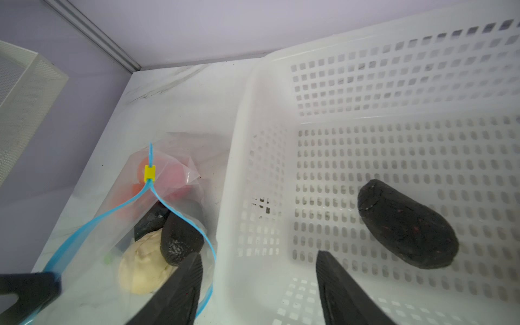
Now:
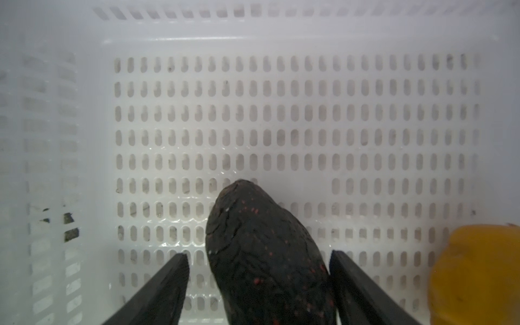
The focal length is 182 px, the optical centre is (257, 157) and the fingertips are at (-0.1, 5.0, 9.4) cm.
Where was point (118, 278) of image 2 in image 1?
[293, 238]
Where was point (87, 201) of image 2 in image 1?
[278, 194]
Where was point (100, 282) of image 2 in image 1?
[283, 240]
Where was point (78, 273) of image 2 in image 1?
[271, 234]
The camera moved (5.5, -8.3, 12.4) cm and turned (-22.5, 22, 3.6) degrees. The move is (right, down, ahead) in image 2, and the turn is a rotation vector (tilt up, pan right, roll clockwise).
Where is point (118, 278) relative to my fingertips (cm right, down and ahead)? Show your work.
Same point in image 1: (293, 238)
Lens distortion: small
With the camera's turn undone = (293, 238) rotated by (22.5, -22, -3.6) degrees = (224, 161)
Disparity in y = 161 - 278 = -117 px
Pixels from centre = 161 - 157 = 4 px
Depth = (focal length · move down - pixels from centre · move ahead) / disparity = (182 · (-8.3) - 4 · 12.4) / (-117) = (-1510.6 - 49.6) / (-117) = -1560.2 / (-117) = 13.3 cm
Right of the camera ≈ -10.2 cm
Down from the camera ≈ 8.3 cm
From the fingertips = (right, down, depth) - fingertips = (-10.2, 8.3, 13.3) - (-0.1, 5.0, 9.4) = (-10.1, 3.3, 3.9) cm
Between the fingers? no
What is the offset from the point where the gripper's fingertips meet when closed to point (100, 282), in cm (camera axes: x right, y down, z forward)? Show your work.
Same point in image 1: (283, 240)
Lens distortion: small
With the camera's turn undone = (283, 240) rotated by (22.5, -22, -3.6) degrees = (215, 164)
Disparity in y = 164 - 282 = -118 px
Pixels from centre = 164 - 157 = 7 px
Depth = (focal length · move down - pixels from centre · move ahead) / disparity = (182 · (-8.3) - 7 · 12.4) / (-118) = (-1510.6 - 86.8) / (-118) = -1597.4 / (-118) = 13.5 cm
Right of the camera ≈ -11.6 cm
Down from the camera ≈ 8.7 cm
From the fingertips = (right, down, depth) - fingertips = (-11.6, 8.7, 13.5) - (-0.1, 5.0, 9.4) = (-11.5, 3.7, 4.1) cm
Between the fingers? no
